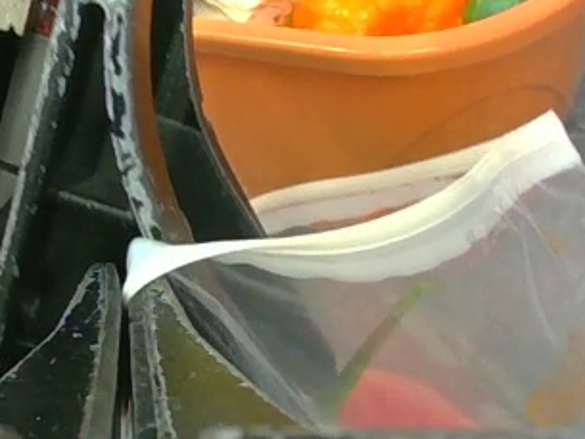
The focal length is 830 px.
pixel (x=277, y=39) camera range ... 297 mm
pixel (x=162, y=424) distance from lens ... 79 mm
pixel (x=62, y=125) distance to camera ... 130 mm
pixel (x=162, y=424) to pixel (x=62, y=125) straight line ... 67 mm
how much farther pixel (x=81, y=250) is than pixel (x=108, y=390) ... 53 mm
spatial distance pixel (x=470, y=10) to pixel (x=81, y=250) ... 216 mm
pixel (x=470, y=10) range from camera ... 316 mm
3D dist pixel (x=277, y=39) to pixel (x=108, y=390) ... 224 mm
